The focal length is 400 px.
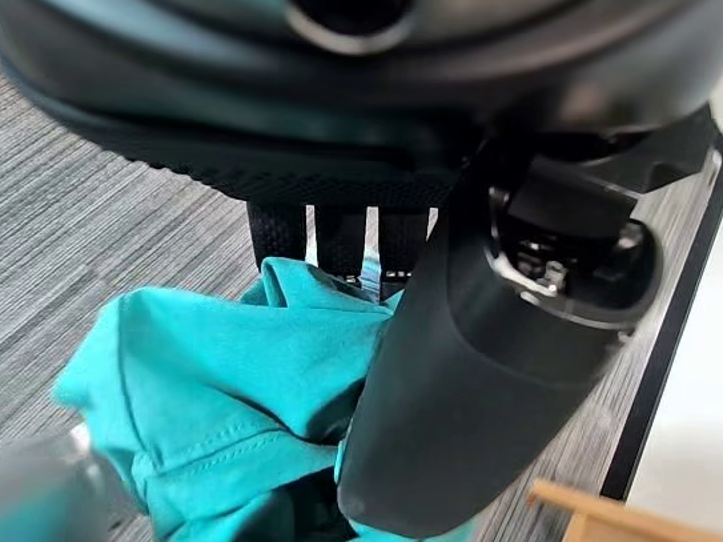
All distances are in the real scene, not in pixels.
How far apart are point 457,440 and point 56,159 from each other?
67.9 centimetres

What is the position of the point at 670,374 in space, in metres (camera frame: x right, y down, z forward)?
(0.618, 0.208, 0.769)

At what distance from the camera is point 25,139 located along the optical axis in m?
0.564

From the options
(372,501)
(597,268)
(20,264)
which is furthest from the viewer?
(20,264)

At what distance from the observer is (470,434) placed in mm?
75

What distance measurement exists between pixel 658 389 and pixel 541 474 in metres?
0.321

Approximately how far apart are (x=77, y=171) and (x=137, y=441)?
59.0 centimetres

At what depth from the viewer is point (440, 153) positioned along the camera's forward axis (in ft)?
0.223

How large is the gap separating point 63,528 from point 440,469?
13.9 cm

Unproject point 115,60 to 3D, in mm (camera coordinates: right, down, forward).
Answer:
(-32, -27, 54)

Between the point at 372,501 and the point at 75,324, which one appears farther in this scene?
the point at 75,324

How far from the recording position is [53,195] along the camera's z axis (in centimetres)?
56.3

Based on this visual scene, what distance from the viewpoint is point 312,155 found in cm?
7.1

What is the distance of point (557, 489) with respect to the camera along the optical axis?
0.623 meters

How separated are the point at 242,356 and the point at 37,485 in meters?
0.095

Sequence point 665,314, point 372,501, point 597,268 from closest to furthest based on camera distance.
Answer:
point 597,268 → point 372,501 → point 665,314

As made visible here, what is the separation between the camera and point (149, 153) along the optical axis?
0.248ft

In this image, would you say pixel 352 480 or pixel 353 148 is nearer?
pixel 353 148

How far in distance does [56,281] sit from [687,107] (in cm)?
65.9

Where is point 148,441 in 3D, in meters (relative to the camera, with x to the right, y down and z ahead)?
(-0.060, 0.048, 0.116)

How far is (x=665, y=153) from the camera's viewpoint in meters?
0.065

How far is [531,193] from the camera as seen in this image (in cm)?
6.2

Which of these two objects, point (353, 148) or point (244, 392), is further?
point (244, 392)
